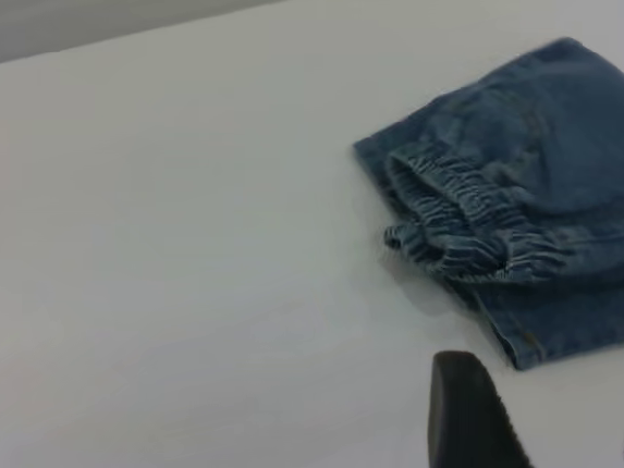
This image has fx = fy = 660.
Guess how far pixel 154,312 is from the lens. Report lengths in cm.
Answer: It's about 42.8 cm away.
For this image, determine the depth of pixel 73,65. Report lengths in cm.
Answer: That's 57.6 cm.
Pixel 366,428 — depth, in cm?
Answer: It's roughly 38.1 cm from the lens.
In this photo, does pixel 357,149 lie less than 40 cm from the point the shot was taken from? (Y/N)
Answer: N.
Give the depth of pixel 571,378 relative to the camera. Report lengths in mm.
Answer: It's roughly 397 mm from the lens.
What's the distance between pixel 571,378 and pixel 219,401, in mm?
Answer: Straight line: 208 mm.
